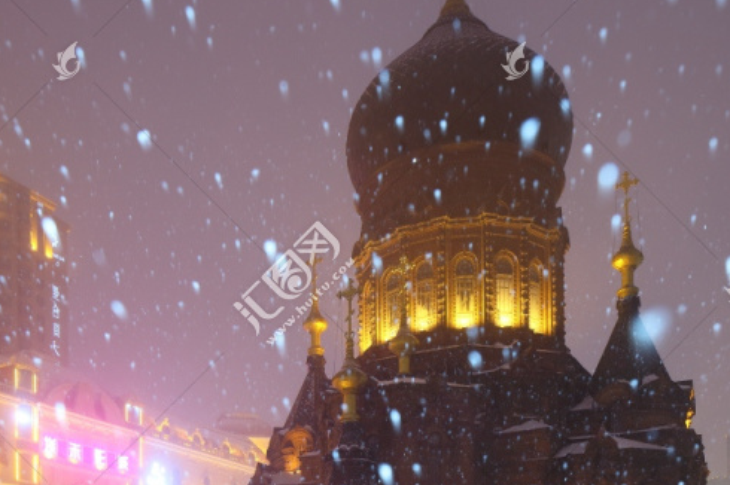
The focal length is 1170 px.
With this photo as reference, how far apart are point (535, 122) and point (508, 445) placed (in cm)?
1345

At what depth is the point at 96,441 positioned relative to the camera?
69.4 meters

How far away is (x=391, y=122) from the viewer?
1956 inches

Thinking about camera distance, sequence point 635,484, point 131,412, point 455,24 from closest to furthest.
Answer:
point 635,484, point 455,24, point 131,412

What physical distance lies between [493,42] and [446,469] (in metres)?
17.9

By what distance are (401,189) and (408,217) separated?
1442 mm

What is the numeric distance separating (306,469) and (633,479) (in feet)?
41.8

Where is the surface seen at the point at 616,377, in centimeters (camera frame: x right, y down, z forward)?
(991, 534, 4697)

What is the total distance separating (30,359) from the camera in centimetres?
6522

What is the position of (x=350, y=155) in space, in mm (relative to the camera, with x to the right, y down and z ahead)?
(-632, -3828, 51876)

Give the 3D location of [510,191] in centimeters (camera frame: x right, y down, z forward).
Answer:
(593, -209, 4861)

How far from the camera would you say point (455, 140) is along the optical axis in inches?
1898

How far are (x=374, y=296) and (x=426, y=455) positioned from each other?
8.72m

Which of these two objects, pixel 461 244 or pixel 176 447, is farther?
pixel 176 447

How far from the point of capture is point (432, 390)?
44197 millimetres

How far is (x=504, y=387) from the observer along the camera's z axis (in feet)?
151

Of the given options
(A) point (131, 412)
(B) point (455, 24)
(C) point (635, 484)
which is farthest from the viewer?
(A) point (131, 412)

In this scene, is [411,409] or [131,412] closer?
[411,409]

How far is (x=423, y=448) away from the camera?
43.9 metres

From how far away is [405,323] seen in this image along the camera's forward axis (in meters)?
46.4

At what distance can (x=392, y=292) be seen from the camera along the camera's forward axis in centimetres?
4937

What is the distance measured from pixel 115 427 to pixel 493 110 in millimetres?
34886
